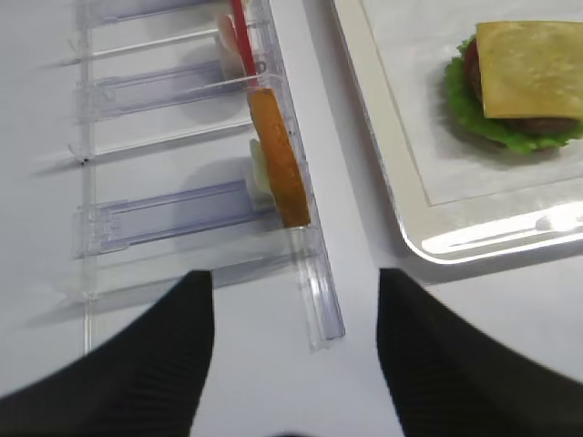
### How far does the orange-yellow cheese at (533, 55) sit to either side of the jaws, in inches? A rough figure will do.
7 inches right

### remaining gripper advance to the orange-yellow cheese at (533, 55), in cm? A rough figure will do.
24 centimetres

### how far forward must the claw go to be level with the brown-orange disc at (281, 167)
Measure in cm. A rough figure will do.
15 centimetres

